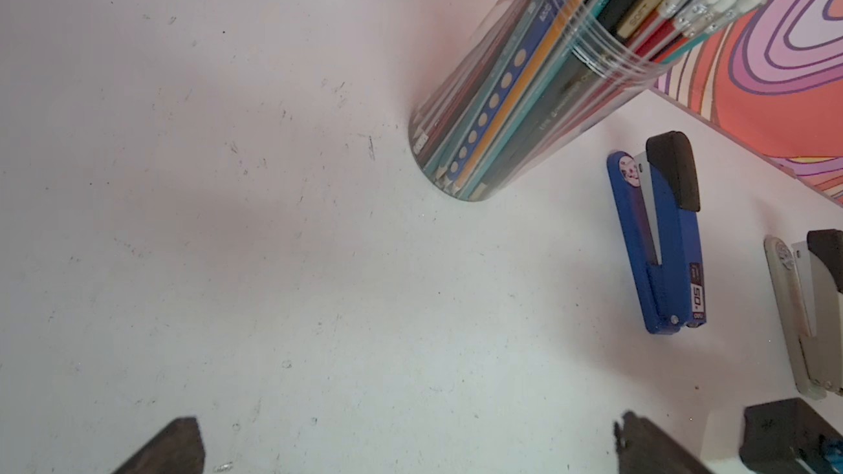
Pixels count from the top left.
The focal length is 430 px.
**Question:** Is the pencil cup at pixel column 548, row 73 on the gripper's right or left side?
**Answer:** right

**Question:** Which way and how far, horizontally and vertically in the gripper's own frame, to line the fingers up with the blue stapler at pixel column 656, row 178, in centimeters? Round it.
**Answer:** 20cm to the right, 6cm down

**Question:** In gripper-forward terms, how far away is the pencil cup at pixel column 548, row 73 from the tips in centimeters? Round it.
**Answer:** approx. 15cm

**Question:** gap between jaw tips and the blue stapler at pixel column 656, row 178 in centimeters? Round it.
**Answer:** approx. 34cm

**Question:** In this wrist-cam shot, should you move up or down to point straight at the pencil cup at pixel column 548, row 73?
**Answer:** up

